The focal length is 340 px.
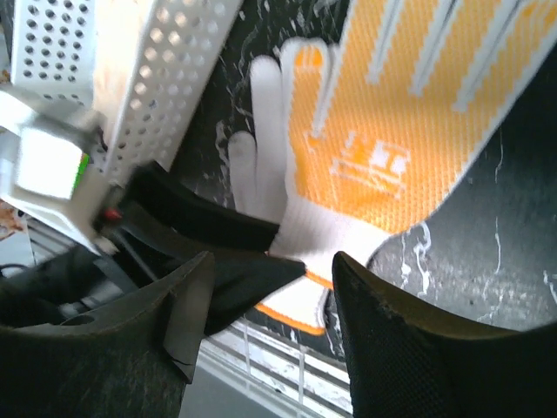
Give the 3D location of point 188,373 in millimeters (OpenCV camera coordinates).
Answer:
(-28, 50, 106)

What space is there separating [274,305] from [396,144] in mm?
177

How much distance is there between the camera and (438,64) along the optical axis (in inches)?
7.89

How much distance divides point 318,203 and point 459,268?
0.103 m

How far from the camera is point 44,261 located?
0.743ft

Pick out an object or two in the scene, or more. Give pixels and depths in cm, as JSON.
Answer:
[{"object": "basket wall", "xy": [165, 78], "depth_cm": 27.9}, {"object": "glove", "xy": [409, 131], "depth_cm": 21.7}]

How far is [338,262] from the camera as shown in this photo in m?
0.135

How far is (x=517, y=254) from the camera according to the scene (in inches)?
7.87

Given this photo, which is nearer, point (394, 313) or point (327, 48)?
point (394, 313)

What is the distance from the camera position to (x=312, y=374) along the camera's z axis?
0.321m

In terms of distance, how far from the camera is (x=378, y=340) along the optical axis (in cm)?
8.4

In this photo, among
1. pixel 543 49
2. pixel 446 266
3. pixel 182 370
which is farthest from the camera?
pixel 446 266

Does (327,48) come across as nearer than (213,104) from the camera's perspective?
Yes

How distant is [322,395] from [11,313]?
0.258 m

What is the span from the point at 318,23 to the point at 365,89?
0.215ft

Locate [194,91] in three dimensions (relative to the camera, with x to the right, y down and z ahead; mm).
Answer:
(-78, -112, 314)

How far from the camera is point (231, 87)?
12.02 inches

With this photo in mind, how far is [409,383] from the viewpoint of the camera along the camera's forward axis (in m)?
0.065
